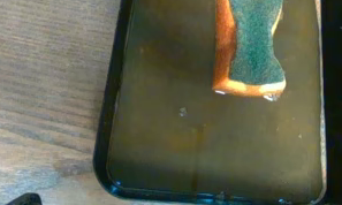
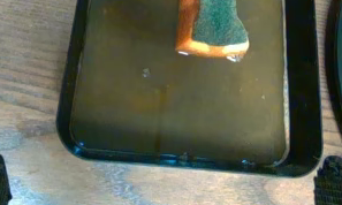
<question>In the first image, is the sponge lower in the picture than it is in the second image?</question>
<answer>Yes</answer>
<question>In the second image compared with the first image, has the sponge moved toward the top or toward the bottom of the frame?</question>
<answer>Toward the top</answer>
